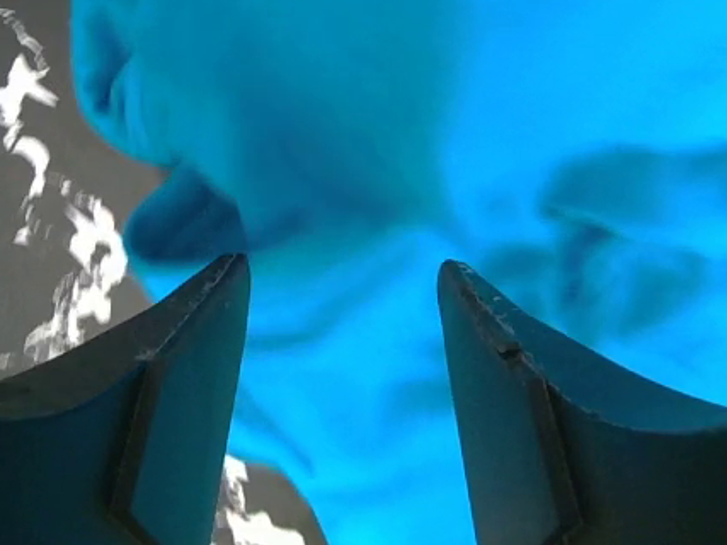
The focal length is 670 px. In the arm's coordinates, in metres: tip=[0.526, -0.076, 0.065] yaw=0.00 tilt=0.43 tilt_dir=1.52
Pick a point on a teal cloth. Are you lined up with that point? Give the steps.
Teal cloth: at (550, 28)
Going straight down, the gripper lands at: (341, 215)
Gap right in the picture ≈ 0.050 m
Gap up in the picture ≈ 0.049 m
Picture right, in the arm's axes = (cos(yaw), sin(yaw)) = (cos(0.00), sin(0.00)) = (1.000, 0.000)
Picture up, in the arm's axes = (-sin(yaw), cos(yaw)) = (0.000, 1.000)
Move = gap right * picture right + gap up * picture up = 0.050 * (1.000, 0.000) + 0.049 * (0.000, 1.000) = (0.050, 0.049) m
New position = tip + move = (0.526, -0.076) + (0.050, 0.049) = (0.576, -0.027) m
Length of the move = sqrt(0.050^2 + 0.049^2) = 0.070 m
Lined up (within 0.02 m)? 0.070 >= 0.02, so no
